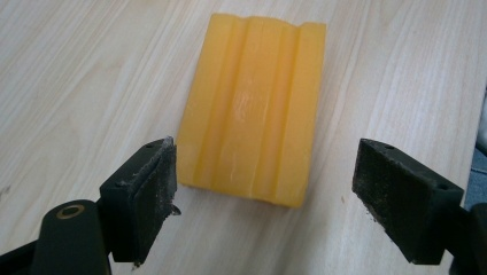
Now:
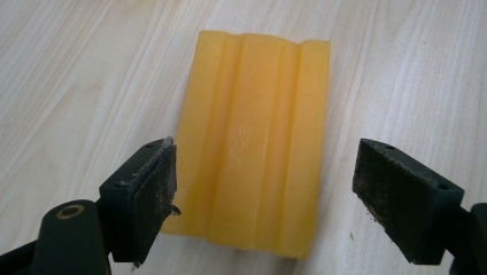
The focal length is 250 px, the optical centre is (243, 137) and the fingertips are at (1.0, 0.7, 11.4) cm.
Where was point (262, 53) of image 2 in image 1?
[265, 33]
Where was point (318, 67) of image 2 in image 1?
[314, 45]
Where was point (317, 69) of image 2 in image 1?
[313, 46]
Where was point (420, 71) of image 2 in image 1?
[410, 57]
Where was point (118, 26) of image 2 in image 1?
[139, 13]
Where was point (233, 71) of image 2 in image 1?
[240, 48]
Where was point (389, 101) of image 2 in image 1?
[380, 82]
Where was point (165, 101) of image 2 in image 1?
[178, 78]
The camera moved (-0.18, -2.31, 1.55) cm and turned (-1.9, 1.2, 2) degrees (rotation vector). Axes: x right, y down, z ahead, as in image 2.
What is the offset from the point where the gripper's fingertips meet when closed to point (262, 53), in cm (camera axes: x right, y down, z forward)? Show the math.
Same point in image 1: (265, 33)
Lens distortion: small
Corrected for the turn = (265, 33) rotated by (1.9, -1.2, -2) degrees = (256, 23)
Disparity in y = 23 - 53 = -30 px
Pixels from centre = 23 - 137 = -114 px
Depth = (focal length * move down - pixels from centre * move ahead) / disparity = (250 * (-2.31) - (-114) * 1.55) / (-30) = (-577.5 - (-176.7)) / (-30) = -400.8 / (-30) = 13.4 cm
Right of the camera = (x - centre x) * depth / focal length = (262 - 243) * 13.4 / 250 = 1.0 cm
Down from the camera = (y - centre y) * depth / focal length = (53 - 137) * 13.4 / 250 = -4.5 cm
From the fingertips = (right, down, depth) - fingertips = (1.0, -4.5, 13.4) - (1.0, 0.7, 11.4) = (0.0, -5.2, 2.0) cm
Would the fingertips close on that exact spot? no
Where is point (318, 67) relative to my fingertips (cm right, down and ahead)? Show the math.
Same point in image 1: (314, 45)
Lens distortion: small
Corrected for the turn = (314, 45) rotated by (1.9, -1.2, -2) degrees = (306, 34)
Disparity in y = 34 - 67 = -33 px
Pixels from centre = 34 - 137 = -103 px
Depth = (focal length * move down - pixels from centre * move ahead) / disparity = (250 * (-2.31) - (-103) * 1.55) / (-33) = (-577.5 - (-159.65)) / (-33) = -417.85 / (-33) = 12.7 cm
Right of the camera = (x - centre x) * depth / focal length = (318 - 243) * 12.7 / 250 = 3.8 cm
Down from the camera = (y - centre y) * depth / focal length = (67 - 137) * 12.7 / 250 = -3.6 cm
From the fingertips = (right, down, depth) - fingertips = (3.8, -3.6, 12.7) - (1.0, 0.7, 11.4) = (2.8, -4.3, 1.3) cm
Would the fingertips close on that exact spot? no
